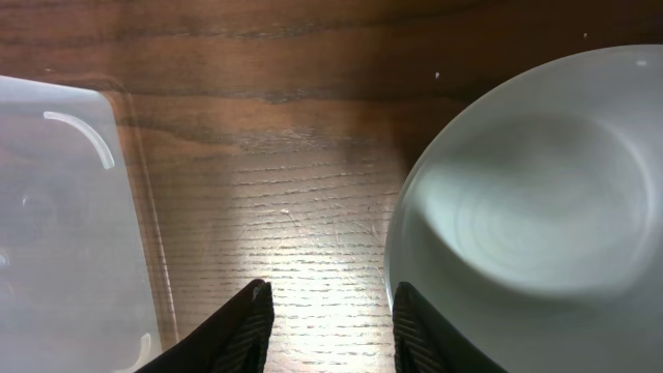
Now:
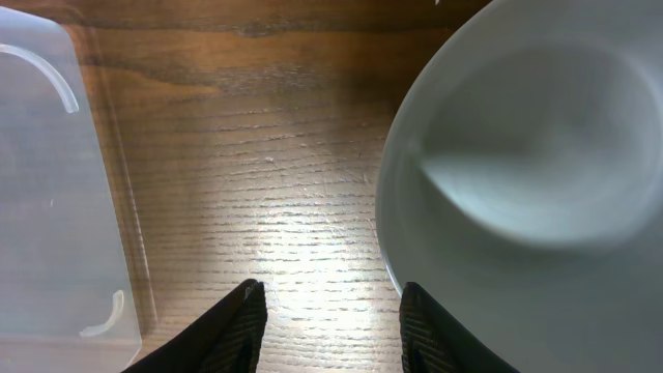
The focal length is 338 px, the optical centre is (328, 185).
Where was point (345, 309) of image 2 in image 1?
[354, 353]
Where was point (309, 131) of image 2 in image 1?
[321, 186]
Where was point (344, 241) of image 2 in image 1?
[354, 288]
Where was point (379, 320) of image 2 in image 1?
[387, 365]
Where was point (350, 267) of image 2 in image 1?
[359, 313]
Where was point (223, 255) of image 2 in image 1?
hidden
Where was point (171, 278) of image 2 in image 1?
[189, 320]
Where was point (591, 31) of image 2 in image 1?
[576, 101]
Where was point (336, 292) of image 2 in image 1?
[345, 337]
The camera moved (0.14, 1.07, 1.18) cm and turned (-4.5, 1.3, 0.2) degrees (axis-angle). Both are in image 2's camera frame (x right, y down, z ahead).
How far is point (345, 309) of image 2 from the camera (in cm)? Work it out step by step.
Match in image 1: (354, 353)
Lens distortion: small
Corrected for the turn = (354, 353) rotated by (4.5, -1.3, -0.2) degrees = (346, 321)
Parallax in y = 321 - 309 = 12 px
Pixels from centre = 321 - 185 = 136 px
Depth = (focal length * move down - pixels from centre * move ahead) / parallax = (338 * 1.07 - 136 * 1.18) / 12 = (361.66 - 160.48) / 12 = 201.18 / 12 = 16.8 cm
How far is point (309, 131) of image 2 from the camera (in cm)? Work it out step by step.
Match in image 1: (321, 186)
Lens distortion: small
Corrected for the turn = (321, 186) rotated by (4.5, -1.3, -0.2) degrees = (313, 159)
Parallax in y = 159 - 131 = 28 px
Pixels from centre = 159 - 185 = -26 px
Depth = (focal length * move down - pixels from centre * move ahead) / parallax = (338 * 1.07 - (-26) * 1.18) / 28 = (361.66 - (-30.68)) / 28 = 392.34 / 28 = 14.0 cm
